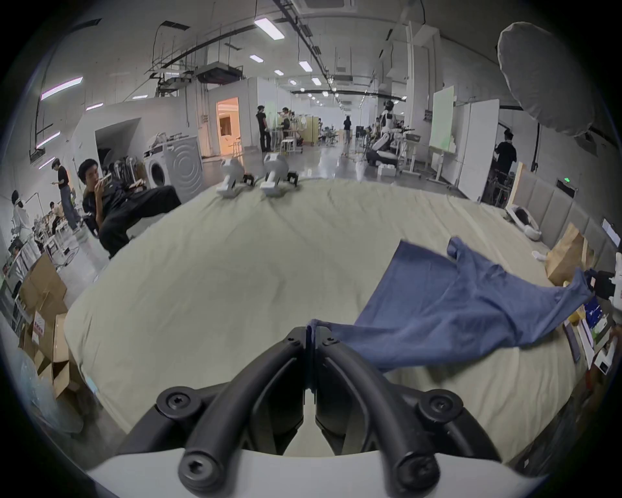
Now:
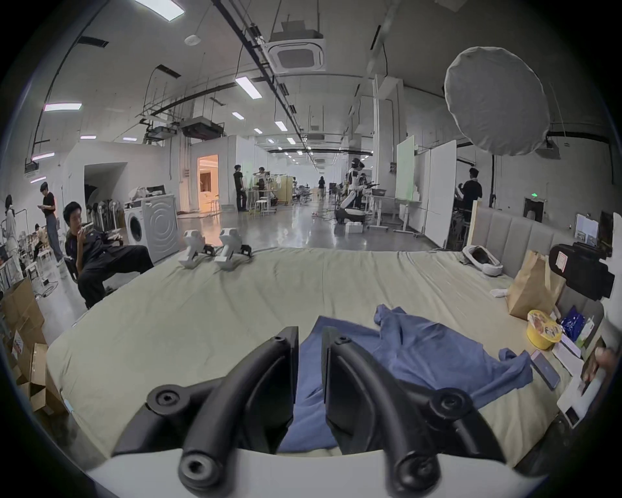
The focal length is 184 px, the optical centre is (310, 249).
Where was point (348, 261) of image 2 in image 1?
[402, 196]
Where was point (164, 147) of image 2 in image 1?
[179, 96]
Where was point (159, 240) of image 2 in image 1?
[184, 183]
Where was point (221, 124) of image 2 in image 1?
[239, 68]
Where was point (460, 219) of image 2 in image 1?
[493, 180]
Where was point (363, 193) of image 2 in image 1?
[395, 137]
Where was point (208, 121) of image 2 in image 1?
[225, 65]
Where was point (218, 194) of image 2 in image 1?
[240, 137]
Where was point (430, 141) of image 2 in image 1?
[466, 96]
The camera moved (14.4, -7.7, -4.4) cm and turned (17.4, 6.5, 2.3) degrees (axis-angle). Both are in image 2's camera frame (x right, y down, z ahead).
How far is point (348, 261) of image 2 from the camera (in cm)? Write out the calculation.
Match in image 1: (402, 196)
Lens distortion: too large to triangulate
Estimated depth ≈ 89.5 cm
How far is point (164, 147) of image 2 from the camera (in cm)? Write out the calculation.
Match in image 1: (179, 96)
Lens distortion: too large to triangulate
Estimated depth ≈ 492.4 cm
